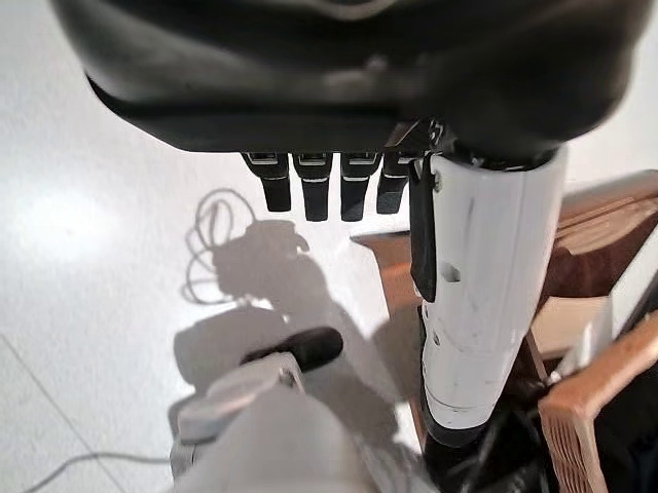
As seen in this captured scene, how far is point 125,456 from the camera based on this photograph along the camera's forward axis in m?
0.491

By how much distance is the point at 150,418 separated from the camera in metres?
0.506

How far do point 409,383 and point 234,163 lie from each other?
1.719ft

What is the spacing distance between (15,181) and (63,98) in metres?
0.147

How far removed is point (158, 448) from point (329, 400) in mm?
276

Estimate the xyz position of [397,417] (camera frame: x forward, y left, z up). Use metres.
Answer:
(0.631, -0.111, -0.334)

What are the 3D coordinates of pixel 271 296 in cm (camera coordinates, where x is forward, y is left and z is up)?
(57.7, 11.6, -9.4)

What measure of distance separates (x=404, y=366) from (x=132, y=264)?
51.2cm

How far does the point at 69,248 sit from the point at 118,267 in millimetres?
74

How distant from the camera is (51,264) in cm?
49.3

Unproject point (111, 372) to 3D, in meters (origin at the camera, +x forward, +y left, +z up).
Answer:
(0.499, 0.343, -0.197)

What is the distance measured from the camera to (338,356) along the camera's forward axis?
23.85 inches

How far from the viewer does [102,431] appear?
486 mm

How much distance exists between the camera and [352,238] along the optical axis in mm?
627

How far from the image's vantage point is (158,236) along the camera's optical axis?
1.750 ft

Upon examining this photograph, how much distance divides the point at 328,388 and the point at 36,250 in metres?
0.510

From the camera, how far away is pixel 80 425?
1.574 ft

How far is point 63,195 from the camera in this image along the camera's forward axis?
0.505m
